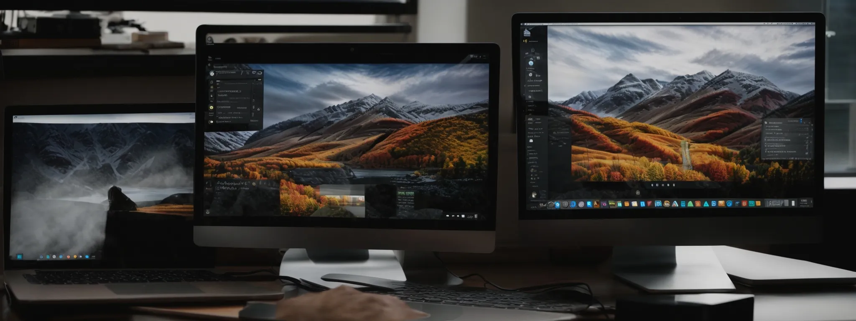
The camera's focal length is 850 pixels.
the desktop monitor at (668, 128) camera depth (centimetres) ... 170.7
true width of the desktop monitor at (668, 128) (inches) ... 24.0
